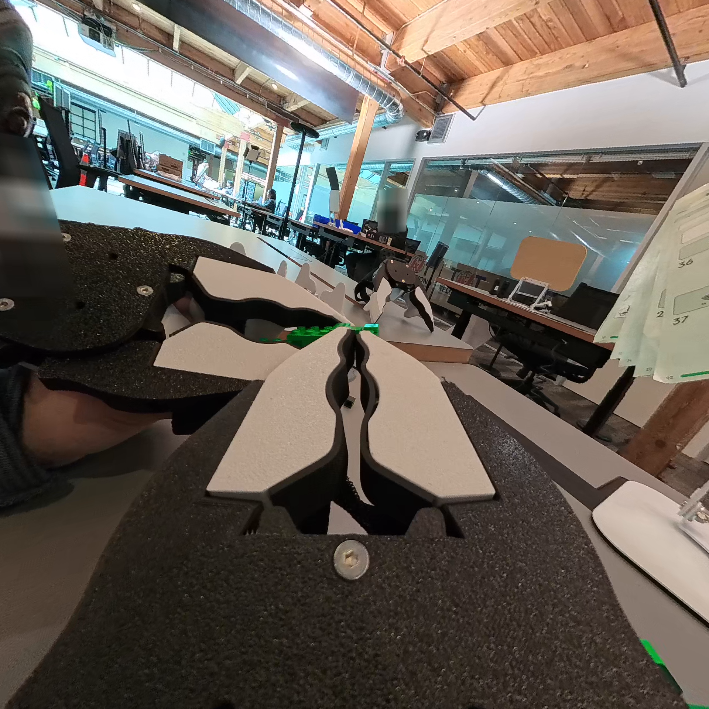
[request] Estimate depth: the spot at x=92, y=113. Tell me briefly.
[reply] Estimated at 5.00 m.
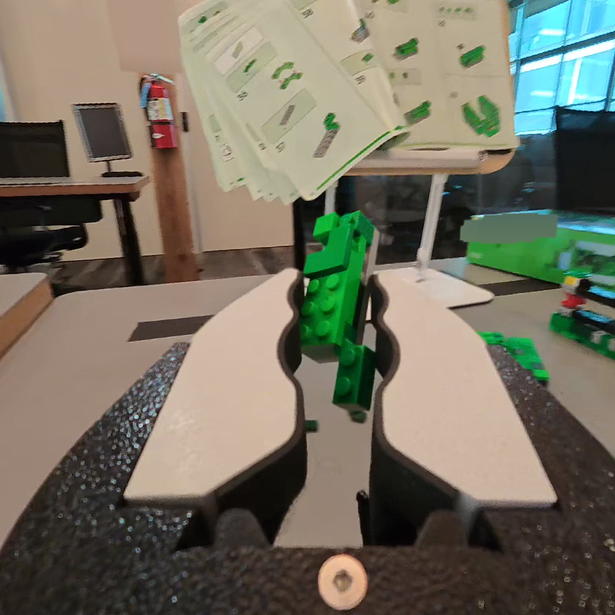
[request] Estimate depth: the spot at x=263, y=218. Tell me briefly.
[reply] Estimated at 3.95 m.
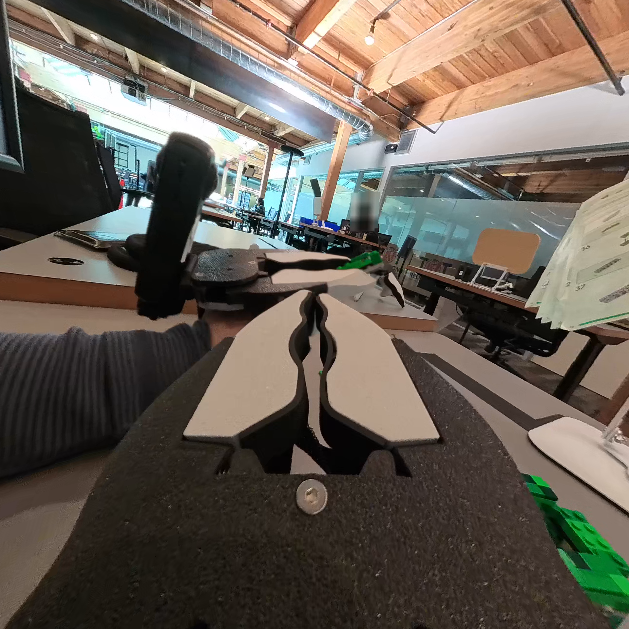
[request] Estimate depth: the spot at x=416, y=106. Tell me briefly.
[reply] Estimated at 4.96 m.
